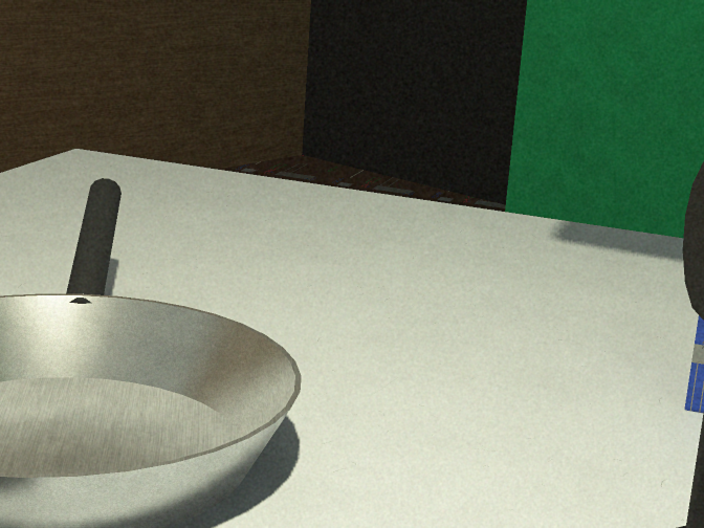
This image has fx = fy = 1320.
measured depth of the spot at x=254, y=293: 93.5 centimeters
farther-by the spot at x=511, y=234 vs the spot at x=19, y=478: 60.6 centimeters
farther item, the spot at x=474, y=502 vs the spot at x=623, y=231: the spot at x=623, y=231
